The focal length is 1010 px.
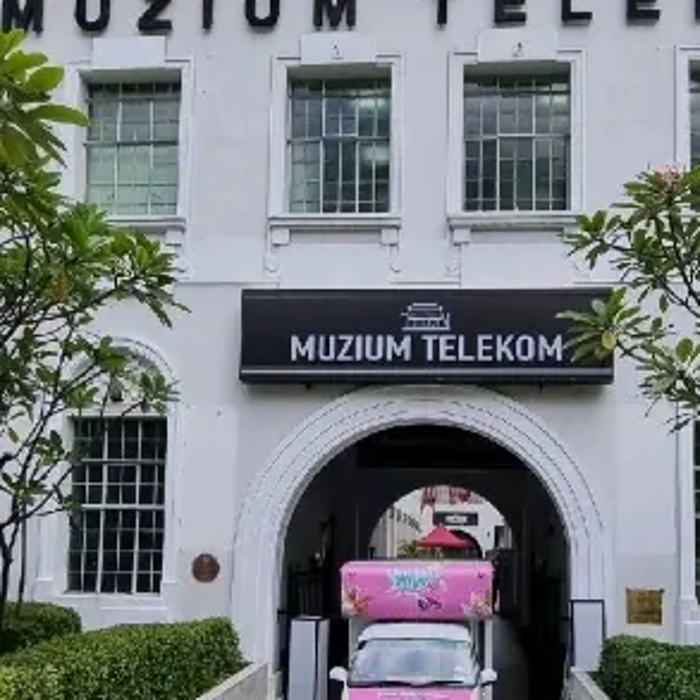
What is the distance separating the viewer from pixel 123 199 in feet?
46.6

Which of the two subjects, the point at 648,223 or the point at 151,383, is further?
the point at 151,383

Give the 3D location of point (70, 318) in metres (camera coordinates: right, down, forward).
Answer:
(-2.45, -0.24, 9.16)

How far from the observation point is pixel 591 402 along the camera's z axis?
12.5 m

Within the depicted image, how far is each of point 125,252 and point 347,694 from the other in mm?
5844

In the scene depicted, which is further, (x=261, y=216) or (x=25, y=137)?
(x=261, y=216)

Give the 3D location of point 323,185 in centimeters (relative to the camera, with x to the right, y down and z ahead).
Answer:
(-33, -213, 1382)

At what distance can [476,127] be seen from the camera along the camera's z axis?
45.0 feet

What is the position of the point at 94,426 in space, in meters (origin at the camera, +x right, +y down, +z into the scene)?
(-3.34, 1.04, 13.44)

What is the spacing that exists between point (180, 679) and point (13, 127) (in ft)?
20.8

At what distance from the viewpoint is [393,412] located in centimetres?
1282

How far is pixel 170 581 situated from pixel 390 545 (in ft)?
87.8

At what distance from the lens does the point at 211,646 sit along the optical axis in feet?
35.3

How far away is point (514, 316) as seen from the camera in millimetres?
12566

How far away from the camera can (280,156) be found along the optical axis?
13.8 m

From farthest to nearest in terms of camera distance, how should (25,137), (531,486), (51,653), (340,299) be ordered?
(531,486) > (340,299) > (51,653) > (25,137)

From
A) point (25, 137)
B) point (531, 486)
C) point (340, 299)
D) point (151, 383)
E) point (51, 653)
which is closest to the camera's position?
point (25, 137)

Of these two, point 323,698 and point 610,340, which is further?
point 323,698

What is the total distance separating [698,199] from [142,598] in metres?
8.38

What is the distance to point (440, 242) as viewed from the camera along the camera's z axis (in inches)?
518

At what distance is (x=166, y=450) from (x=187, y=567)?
5.13ft

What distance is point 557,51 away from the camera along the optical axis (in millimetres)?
13488

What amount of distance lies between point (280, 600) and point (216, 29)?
7.64 metres
